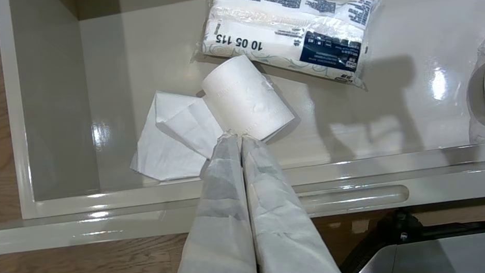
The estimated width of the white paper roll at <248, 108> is 78 mm.
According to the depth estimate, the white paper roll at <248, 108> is 391 mm from the camera.
